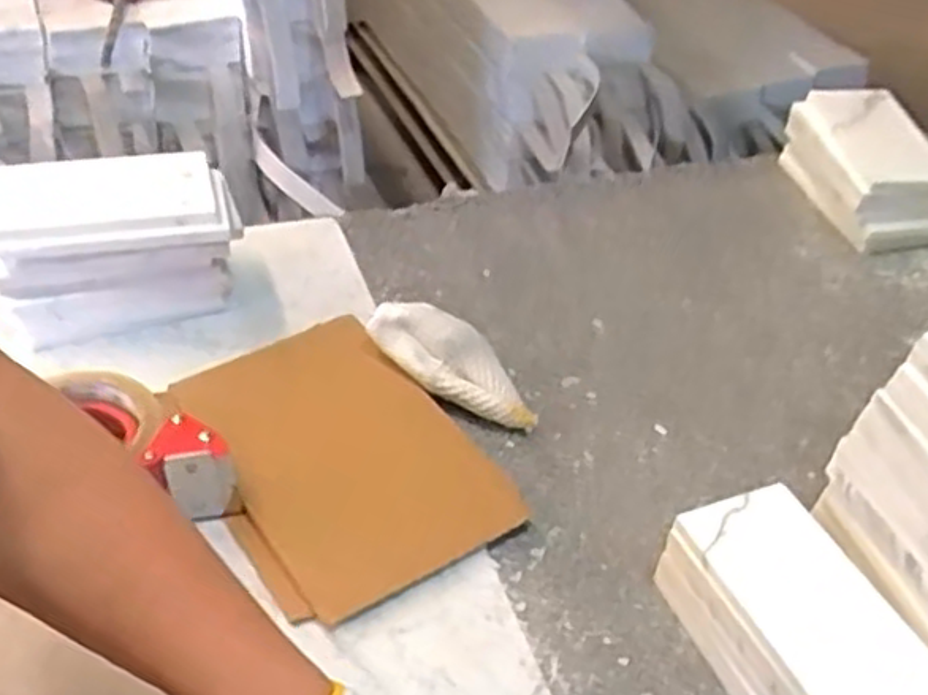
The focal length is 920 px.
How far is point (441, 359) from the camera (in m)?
0.613
